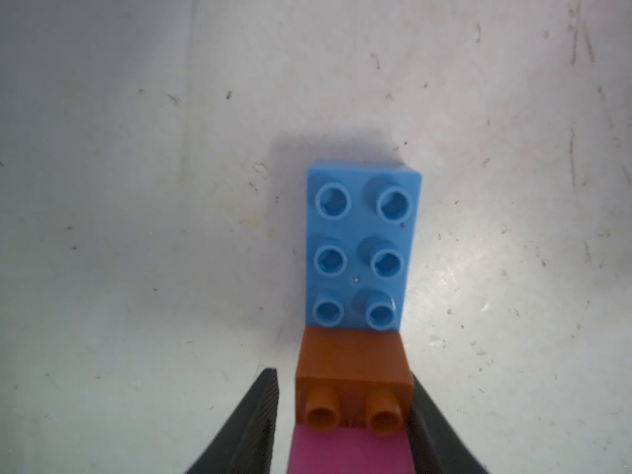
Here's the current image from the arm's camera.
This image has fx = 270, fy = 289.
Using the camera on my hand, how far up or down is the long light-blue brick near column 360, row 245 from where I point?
up: 50 mm
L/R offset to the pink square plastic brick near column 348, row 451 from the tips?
right: 2 mm
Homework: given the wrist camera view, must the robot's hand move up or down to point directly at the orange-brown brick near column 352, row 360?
up
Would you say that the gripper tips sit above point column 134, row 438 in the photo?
yes
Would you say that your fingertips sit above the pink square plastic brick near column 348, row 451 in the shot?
yes
